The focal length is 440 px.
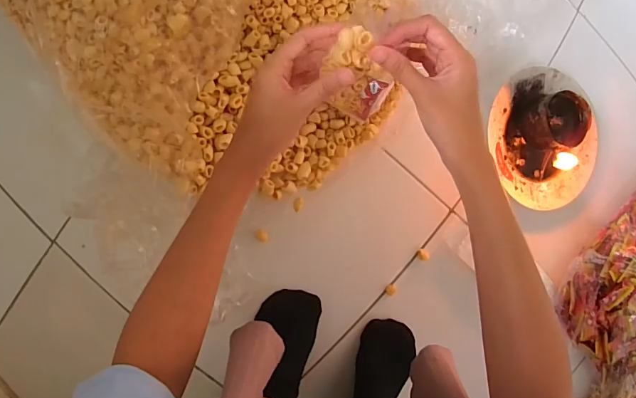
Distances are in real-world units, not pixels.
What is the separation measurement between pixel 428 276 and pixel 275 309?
0.209 m

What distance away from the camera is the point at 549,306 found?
0.939 ft

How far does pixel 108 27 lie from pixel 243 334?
342 millimetres

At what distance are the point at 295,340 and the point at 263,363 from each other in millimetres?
238

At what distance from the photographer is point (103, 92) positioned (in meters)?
0.431

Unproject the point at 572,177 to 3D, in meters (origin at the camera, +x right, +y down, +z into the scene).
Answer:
(0.379, -0.023, 0.566)

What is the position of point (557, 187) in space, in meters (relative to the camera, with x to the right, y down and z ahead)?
(0.351, -0.009, 0.568)

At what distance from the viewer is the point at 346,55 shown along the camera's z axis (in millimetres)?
315

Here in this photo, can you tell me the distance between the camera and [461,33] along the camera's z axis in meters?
0.489

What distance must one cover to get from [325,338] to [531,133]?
0.395 metres

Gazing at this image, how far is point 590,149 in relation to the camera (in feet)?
1.844

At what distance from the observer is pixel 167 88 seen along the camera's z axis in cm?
44.9

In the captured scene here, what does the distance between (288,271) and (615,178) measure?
21.90 inches

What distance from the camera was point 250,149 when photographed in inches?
13.04

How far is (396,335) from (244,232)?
25.2cm

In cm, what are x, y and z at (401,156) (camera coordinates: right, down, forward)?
(10.8, -5.3, 55.6)

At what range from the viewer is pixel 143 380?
0.883ft

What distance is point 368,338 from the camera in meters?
0.575
